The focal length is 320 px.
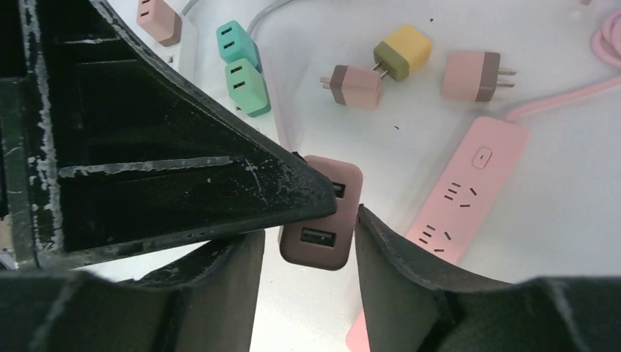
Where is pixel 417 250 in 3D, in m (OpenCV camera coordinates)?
(0.032, 0.022, 0.095)

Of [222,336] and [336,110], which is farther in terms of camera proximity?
[336,110]

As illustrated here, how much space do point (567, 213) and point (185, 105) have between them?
30.5 centimetres

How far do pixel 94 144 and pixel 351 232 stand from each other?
8.7 cm

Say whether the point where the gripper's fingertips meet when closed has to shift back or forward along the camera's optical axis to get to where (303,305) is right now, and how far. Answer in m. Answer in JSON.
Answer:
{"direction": "forward", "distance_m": 0.152}

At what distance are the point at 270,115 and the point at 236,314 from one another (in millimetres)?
262

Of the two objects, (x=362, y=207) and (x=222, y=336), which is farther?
(x=362, y=207)

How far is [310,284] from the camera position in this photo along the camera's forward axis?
30.5 cm

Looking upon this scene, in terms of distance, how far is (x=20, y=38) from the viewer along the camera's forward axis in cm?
7.8

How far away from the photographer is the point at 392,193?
306 mm

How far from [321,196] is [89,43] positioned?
82 millimetres

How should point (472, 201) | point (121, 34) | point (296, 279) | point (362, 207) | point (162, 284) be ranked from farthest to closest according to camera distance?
1. point (296, 279)
2. point (472, 201)
3. point (362, 207)
4. point (121, 34)
5. point (162, 284)

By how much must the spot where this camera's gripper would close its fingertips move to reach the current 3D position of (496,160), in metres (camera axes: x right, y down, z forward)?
(0.153, -0.030, 0.110)

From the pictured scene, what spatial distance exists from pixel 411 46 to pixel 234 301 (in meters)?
0.302

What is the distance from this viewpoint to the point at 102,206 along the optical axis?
9.0 cm

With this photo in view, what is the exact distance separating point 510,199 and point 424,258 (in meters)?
0.236

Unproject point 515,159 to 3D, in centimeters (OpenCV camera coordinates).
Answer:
(16.5, -1.4, 25.5)

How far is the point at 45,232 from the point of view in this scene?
0.075 metres

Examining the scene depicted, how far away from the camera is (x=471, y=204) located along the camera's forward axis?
9.97 inches

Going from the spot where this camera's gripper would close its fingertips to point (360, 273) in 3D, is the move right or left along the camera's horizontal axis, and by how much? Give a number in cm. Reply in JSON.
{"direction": "right", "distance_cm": 2.1}

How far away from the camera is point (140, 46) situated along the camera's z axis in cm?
9.2

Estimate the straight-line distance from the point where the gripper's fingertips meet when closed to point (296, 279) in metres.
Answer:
0.182

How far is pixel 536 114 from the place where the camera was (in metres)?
0.288

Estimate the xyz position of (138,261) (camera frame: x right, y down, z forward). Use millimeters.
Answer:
(-203, 99, 366)

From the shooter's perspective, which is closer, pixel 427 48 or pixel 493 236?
pixel 493 236

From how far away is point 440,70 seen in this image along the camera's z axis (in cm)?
32.6

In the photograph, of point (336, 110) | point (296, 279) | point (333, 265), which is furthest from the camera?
point (336, 110)
